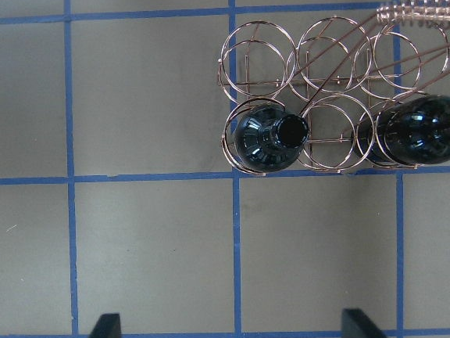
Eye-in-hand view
<question>The basket @ column 411, row 12 is on the left or the right of the end effector?</question>
<answer>right</answer>
<question>Based on the wrist camera, what up or down move of the end effector aligns it with the basket @ column 411, row 12? Round it.</question>
<answer>up 15 cm</answer>
<question>From the tips of the fingers, how far forward along the approach axis is the basket @ column 411, row 12? Round it.</question>
<answer>6 cm</answer>
